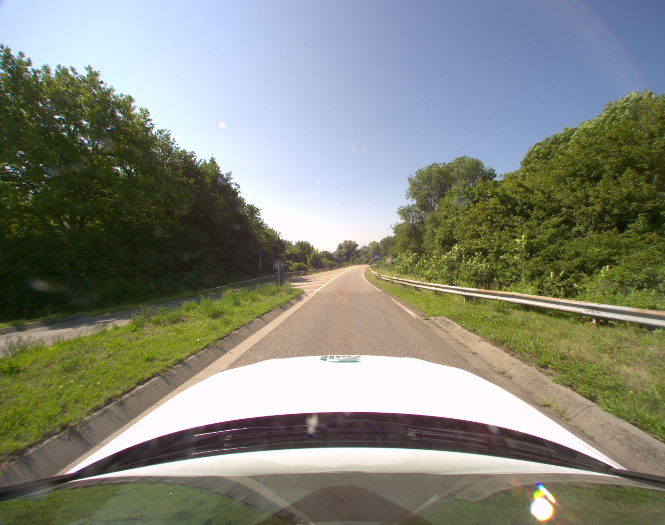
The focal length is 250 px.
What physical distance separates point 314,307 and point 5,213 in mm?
13778

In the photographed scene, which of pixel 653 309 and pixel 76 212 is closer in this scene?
pixel 653 309

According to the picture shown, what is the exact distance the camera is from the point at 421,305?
811 cm

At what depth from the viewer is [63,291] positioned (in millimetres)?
11844

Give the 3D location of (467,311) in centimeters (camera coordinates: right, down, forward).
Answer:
(359, 139, 689)

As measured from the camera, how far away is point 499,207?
571 inches

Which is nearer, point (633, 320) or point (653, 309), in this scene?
point (633, 320)

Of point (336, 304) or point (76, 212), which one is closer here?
point (336, 304)

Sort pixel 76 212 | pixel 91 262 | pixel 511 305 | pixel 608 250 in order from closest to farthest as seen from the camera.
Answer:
pixel 511 305, pixel 608 250, pixel 76 212, pixel 91 262

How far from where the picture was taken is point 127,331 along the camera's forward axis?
512cm

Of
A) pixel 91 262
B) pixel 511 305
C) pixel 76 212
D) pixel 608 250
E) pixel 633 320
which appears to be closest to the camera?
pixel 633 320

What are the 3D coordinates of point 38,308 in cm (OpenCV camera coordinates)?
(-1382, 215, 1152)

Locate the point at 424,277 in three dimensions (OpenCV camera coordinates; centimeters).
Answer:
(651, 123, 1855)

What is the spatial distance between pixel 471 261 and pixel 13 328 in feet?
60.6

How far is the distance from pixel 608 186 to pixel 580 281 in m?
4.43

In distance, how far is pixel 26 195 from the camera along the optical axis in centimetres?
1181

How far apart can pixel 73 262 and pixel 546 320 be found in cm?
2136

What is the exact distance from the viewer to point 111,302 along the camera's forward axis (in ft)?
45.7

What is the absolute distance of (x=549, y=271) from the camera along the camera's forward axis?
33.9ft

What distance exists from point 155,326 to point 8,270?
9787mm

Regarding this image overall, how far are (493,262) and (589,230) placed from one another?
4.47m

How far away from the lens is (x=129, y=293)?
14868 millimetres

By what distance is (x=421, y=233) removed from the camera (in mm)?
34747
